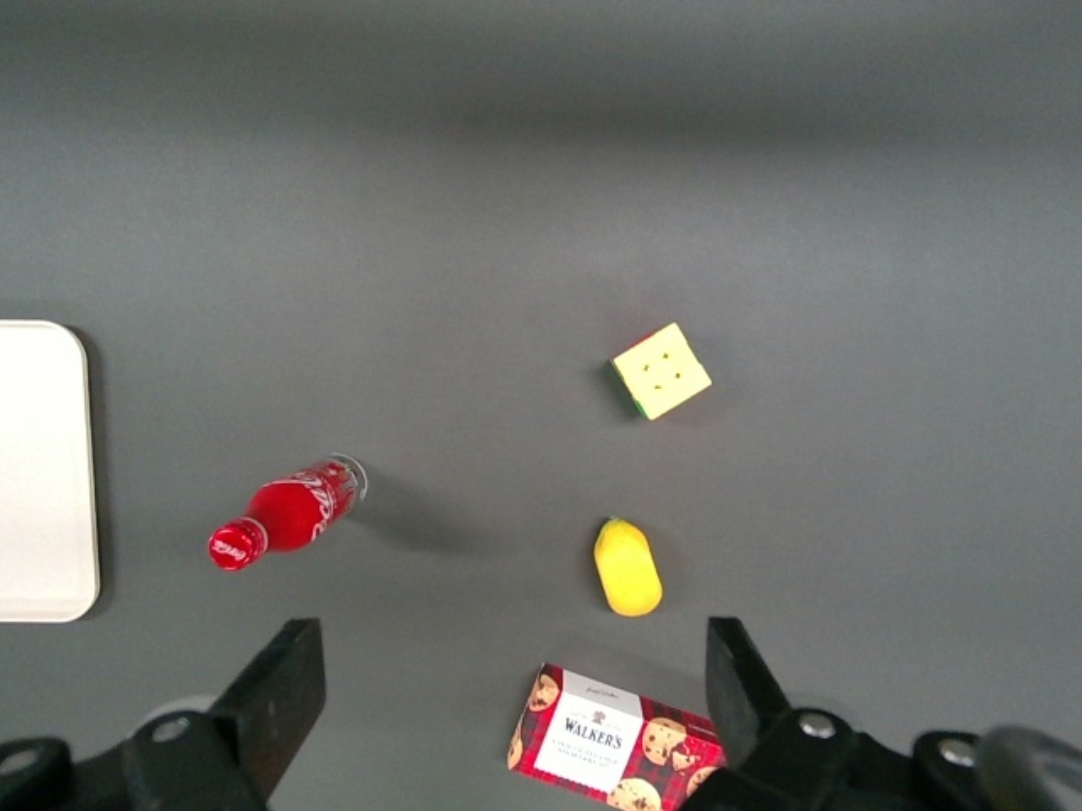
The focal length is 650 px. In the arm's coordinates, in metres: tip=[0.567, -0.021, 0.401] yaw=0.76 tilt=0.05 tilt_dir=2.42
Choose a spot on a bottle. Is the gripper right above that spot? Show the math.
Bottle: pixel (288, 514)
Where the gripper would land: (542, 429)
Offset right in the picture ≈ -0.171 m
Offset up in the picture ≈ -0.040 m
Picture right, in the arm's axes = (cos(yaw), sin(yaw)) = (cos(0.76), sin(0.76)) = (0.725, 0.689)
Picture up, in the arm's axes = (-sin(yaw), cos(yaw)) = (-0.689, 0.725)
Move = offset right × picture right + offset up × picture up = -0.171 × (0.725, 0.689) + (-0.040) × (-0.689, 0.725) = (-0.096, -0.147) m
New position = tip + move = (0.567, -0.021) + (-0.096, -0.147) = (0.471, -0.168) m
Distance to move = √((-0.096)² + (-0.147)²) = 0.176 m
Lined up (within 0.02 m)? 0.176 ≥ 0.02, so no
